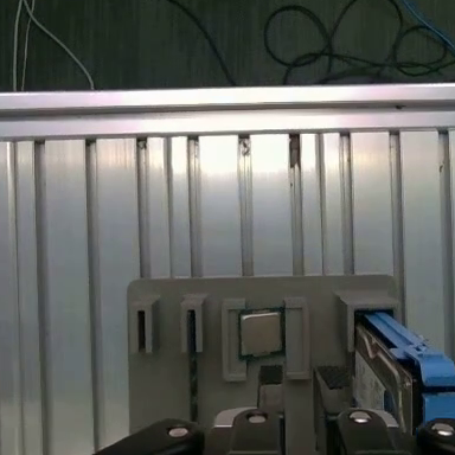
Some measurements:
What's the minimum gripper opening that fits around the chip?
34 mm

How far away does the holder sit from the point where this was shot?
360 mm

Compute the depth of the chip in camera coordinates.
352 mm

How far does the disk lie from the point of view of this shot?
222 mm

